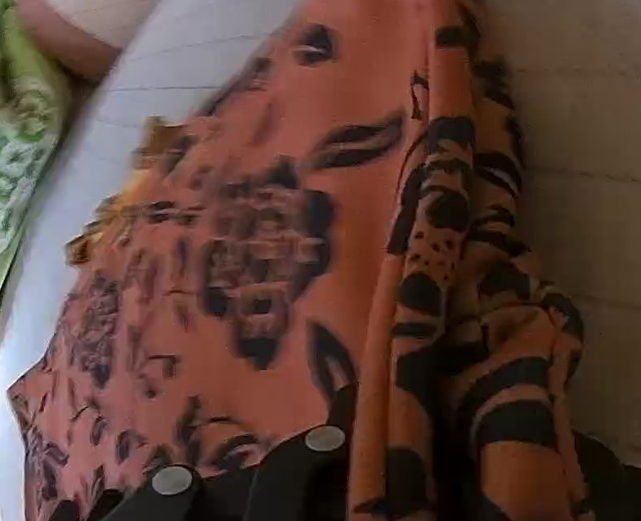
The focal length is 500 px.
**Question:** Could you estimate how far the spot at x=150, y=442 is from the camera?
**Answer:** Roughly 0.217 meters

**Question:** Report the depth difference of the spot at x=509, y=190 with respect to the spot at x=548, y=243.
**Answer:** Roughly -0.020 meters

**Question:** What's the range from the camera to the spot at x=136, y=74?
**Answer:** Roughly 0.478 meters

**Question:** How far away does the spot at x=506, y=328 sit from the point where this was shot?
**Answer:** Roughly 0.087 meters

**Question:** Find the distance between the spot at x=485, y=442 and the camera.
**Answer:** Roughly 0.070 meters

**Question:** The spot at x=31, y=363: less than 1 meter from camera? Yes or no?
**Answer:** Yes

